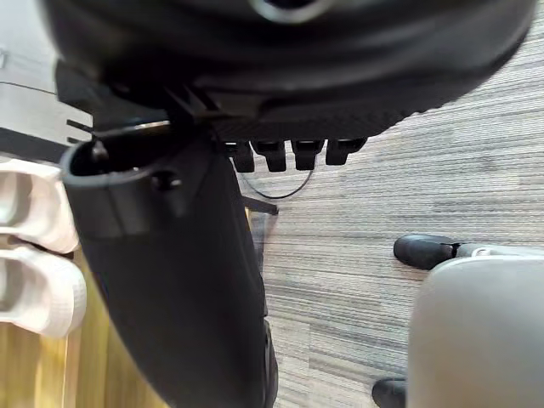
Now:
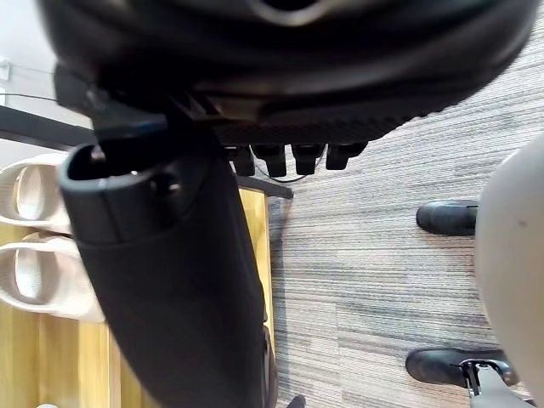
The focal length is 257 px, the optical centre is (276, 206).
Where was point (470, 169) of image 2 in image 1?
[448, 206]
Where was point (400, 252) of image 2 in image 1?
[376, 280]
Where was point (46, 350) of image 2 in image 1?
[7, 355]
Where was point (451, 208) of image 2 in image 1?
[426, 243]
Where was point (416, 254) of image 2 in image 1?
[391, 283]
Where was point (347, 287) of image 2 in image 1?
[322, 309]
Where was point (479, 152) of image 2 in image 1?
[458, 191]
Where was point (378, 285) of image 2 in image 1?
[353, 310]
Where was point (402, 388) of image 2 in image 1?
out of view
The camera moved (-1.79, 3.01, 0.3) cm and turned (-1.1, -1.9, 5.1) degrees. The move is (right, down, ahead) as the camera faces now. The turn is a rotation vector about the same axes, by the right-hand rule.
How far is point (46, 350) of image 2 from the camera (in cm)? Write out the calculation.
Same point in image 1: (7, 355)
Lens distortion: too large to triangulate
Depth ≈ 38.4 cm
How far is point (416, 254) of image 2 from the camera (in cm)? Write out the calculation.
Same point in image 1: (391, 283)
Lens distortion: small
With the camera's turn undone = (391, 283) rotated by (1.1, 1.9, -5.1) degrees = (407, 268)
Parallax in y = 268 - 254 = 14 px
Pixels from centre = 268 - 206 = 62 px
Depth = (focal length · move down - pixels from centre · move ahead) / parallax = (257 · 3.01 - 62 · 0.3) / 14 = (773.57 - 18.6) / 14 = 754.97 / 14 = 53.9 cm
